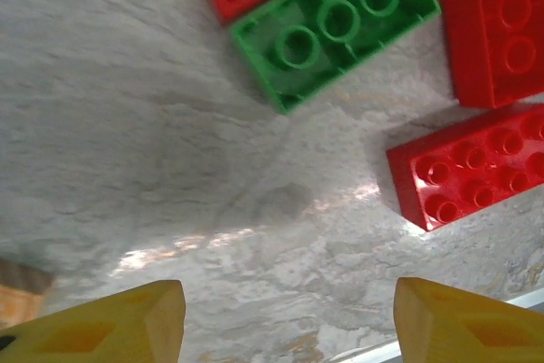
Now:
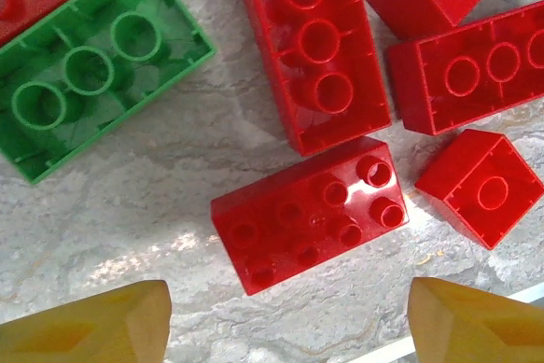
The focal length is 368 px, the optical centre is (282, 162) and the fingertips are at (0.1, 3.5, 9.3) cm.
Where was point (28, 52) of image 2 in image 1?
[293, 1]
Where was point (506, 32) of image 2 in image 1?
out of view
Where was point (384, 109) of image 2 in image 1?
out of view
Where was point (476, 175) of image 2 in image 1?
out of view
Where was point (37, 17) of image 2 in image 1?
out of view
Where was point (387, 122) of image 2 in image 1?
out of view
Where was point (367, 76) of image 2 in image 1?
out of view
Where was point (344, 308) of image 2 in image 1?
[479, 259]
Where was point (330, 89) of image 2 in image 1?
[517, 52]
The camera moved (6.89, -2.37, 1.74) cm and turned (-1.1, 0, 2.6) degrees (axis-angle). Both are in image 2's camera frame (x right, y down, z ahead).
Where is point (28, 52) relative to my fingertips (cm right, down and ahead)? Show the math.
In image 1: (293, 1)
Lens distortion: small
With the camera's turn undone = (293, 1) rotated by (1.1, 0, -2.6) degrees = (286, -8)
Parallax in x = 286 - 28 = 258 px
Pixels from centre = 286 - 282 = 4 px
Depth = (focal length · move right - pixels from centre · move ahead) / parallax = (368 · 6.89 - 4 · 1.74) / 258 = (2535.52 - 6.96) / 258 = 2528.56 / 258 = 9.8 cm
Right of the camera = (x - centre x) · depth / focal length = (28 - 282) · 9.8 / 368 = -6.8 cm
Down from the camera = (y - centre y) · depth / focal length = (52 - 162) · 9.8 / 368 = -2.9 cm
From the fingertips = (right, down, depth) - fingertips = (-6.8, -2.9, 9.8) - (0.1, 3.5, 9.3) = (-6.9, -6.4, 0.5) cm
Would the fingertips close on that exact spot? no
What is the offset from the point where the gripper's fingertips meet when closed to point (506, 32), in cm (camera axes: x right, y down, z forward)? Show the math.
In image 1: out of view, so can't triangulate
Depth ≈ 12.5 cm
Right of the camera = (x - centre x) · depth / focal length = (506 - 282) · 12.5 / 368 = 7.6 cm
Down from the camera = (y - centre y) · depth / focal length = (32 - 162) · 12.5 / 368 = -4.4 cm
From the fingertips = (right, down, depth) - fingertips = (7.6, -4.4, 12.5) - (0.1, 3.5, 9.3) = (7.5, -7.9, 3.2) cm
Would the fingertips close on that exact spot? no
